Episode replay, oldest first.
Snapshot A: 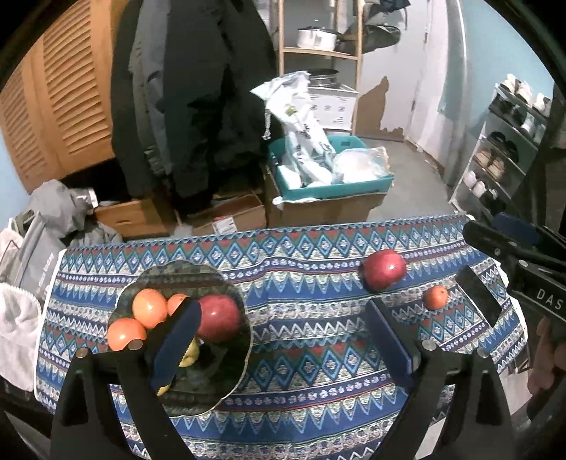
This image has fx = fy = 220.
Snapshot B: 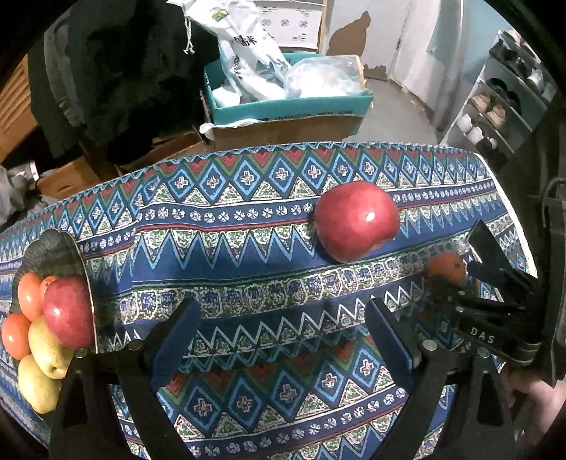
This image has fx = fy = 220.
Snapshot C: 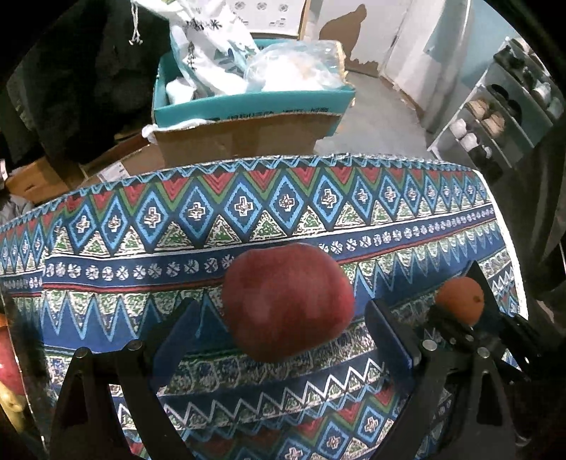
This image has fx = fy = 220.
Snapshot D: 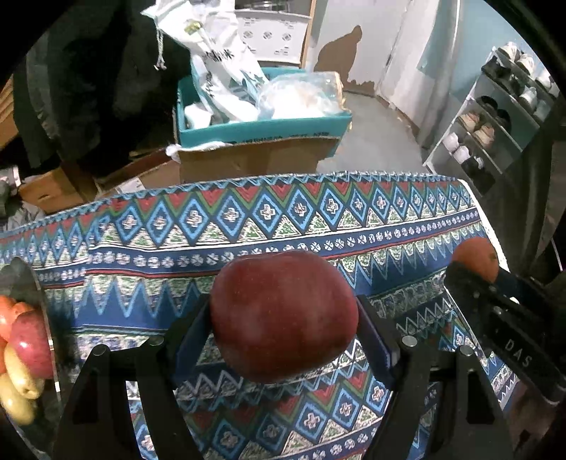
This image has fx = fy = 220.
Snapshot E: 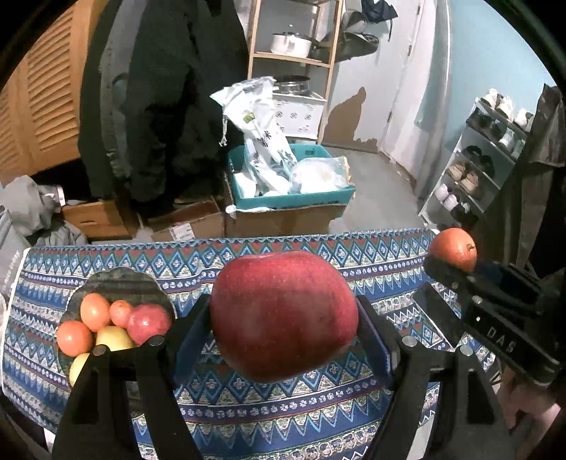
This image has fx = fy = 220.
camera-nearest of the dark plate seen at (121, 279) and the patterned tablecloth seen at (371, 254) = The dark plate.
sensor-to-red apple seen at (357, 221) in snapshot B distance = 5.9 in.
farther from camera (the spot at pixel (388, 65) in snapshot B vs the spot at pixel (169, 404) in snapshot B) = The spot at pixel (388, 65) in snapshot B.
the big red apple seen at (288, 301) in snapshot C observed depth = 3.5 in.
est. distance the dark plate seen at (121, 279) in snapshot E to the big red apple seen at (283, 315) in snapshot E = 14.4 in.
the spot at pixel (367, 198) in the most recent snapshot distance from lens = 48.8 in.
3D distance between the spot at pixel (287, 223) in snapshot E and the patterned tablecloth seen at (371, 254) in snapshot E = 10.7 in.
